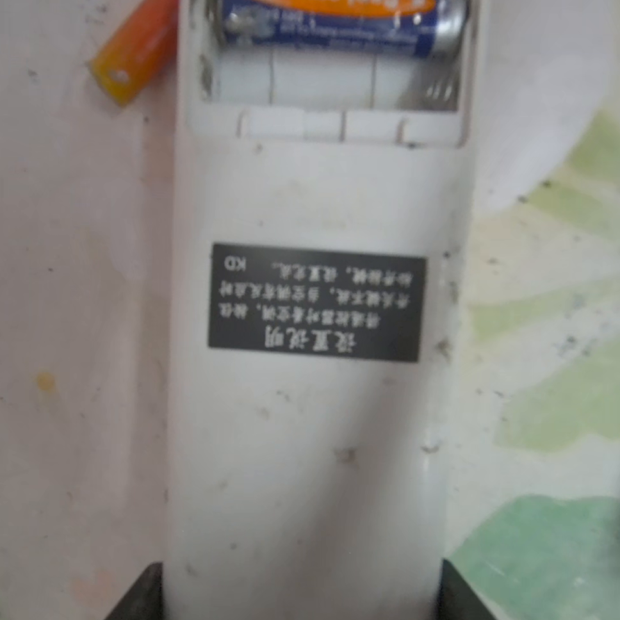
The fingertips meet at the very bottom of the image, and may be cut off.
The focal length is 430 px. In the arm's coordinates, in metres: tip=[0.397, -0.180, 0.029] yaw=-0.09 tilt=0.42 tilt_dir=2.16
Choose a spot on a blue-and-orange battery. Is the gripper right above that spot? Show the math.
Blue-and-orange battery: pixel (275, 11)
Spot straight below the gripper: (296, 592)
Offset right in the picture ≈ -0.003 m
Offset up in the picture ≈ 0.106 m
Picture right, in the arm's axes = (cos(yaw), sin(yaw)) = (cos(-0.09), sin(-0.09)) = (0.996, -0.090)
Picture up, in the arm's axes = (-sin(yaw), cos(yaw)) = (0.090, 0.996)
Move = offset right × picture right + offset up × picture up = -0.003 × (0.996, -0.090) + 0.106 × (0.090, 0.996) = (0.007, 0.106) m
Target = tip + move = (0.397, -0.180) + (0.007, 0.106) = (0.404, -0.074) m
Distance to move = √(0.007² + 0.106²) = 0.106 m
Lined up (within 0.02 m)? 0.106 ≥ 0.02, so no
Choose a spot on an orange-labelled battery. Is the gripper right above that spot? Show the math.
Orange-labelled battery: pixel (138, 50)
Spot straight below the gripper: (296, 592)
Offset right in the picture ≈ -0.037 m
Offset up in the picture ≈ 0.108 m
Picture right, in the arm's axes = (cos(yaw), sin(yaw)) = (cos(-0.09), sin(-0.09)) = (0.996, -0.090)
Picture up, in the arm's axes = (-sin(yaw), cos(yaw)) = (0.090, 0.996)
Move = offset right × picture right + offset up × picture up = -0.037 × (0.996, -0.090) + 0.108 × (0.090, 0.996) = (-0.027, 0.111) m
Target = tip + move = (0.397, -0.180) + (-0.027, 0.111) = (0.370, -0.069) m
Distance to move = √((-0.027)² + 0.111²) = 0.114 m
Lined up (within 0.02 m)? 0.114 ≥ 0.02, so no
